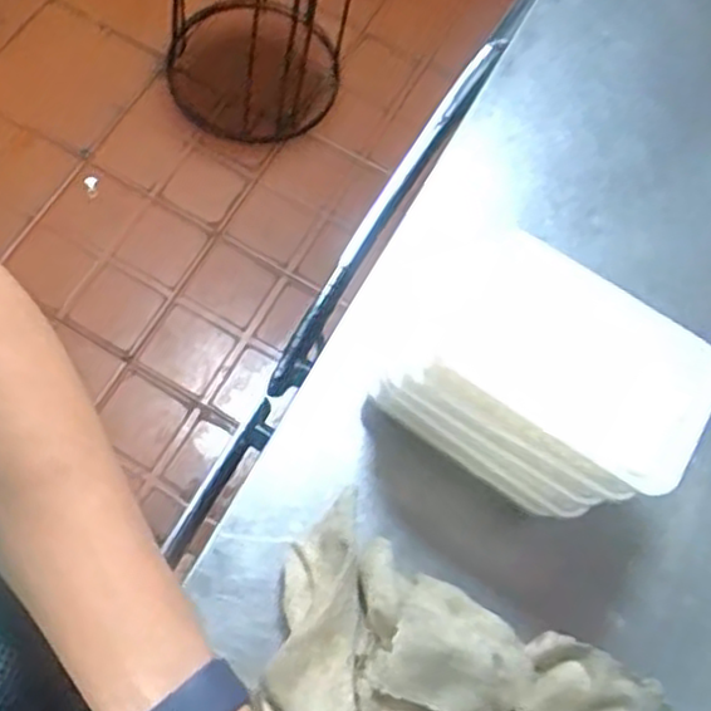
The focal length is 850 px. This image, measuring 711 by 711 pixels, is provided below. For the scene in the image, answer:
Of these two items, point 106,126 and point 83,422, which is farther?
point 106,126

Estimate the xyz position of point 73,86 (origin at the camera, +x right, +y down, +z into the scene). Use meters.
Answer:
(-0.576, -0.551, 1.658)

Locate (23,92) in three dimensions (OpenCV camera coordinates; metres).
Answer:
(-0.669, -0.531, 1.622)

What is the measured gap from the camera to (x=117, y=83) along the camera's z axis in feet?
5.46

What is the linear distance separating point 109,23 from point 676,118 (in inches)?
50.15

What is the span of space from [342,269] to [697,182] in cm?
31.9

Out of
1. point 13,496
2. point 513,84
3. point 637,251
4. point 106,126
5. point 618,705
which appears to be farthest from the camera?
point 106,126

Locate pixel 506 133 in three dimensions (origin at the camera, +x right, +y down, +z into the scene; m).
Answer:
(0.135, -0.204, 0.795)

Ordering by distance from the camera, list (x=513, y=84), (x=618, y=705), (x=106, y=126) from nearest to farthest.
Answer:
(x=618, y=705) → (x=513, y=84) → (x=106, y=126)

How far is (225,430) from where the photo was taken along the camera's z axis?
4.734ft

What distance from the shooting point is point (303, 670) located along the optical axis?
558 millimetres

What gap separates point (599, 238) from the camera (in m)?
0.76

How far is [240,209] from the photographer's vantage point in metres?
1.61

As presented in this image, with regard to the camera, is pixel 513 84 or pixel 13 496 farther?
pixel 513 84

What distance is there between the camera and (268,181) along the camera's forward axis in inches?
64.29

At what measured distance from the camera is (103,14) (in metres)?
1.69

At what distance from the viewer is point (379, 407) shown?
0.63 metres

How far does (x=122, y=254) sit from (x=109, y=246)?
0.03m

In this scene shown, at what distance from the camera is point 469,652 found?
0.56 metres

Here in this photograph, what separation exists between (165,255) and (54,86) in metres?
0.46

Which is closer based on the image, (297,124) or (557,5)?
(557,5)

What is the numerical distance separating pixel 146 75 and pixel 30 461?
4.872ft

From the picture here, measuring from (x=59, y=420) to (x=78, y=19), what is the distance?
5.279 feet
